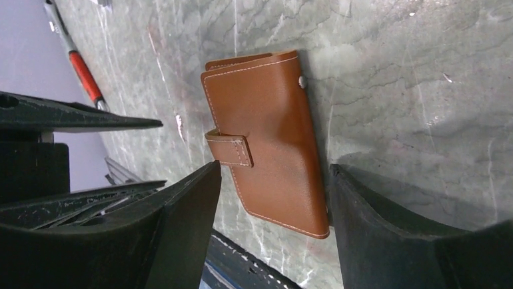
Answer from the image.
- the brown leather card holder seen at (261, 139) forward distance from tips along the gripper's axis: 2.1 centimeters
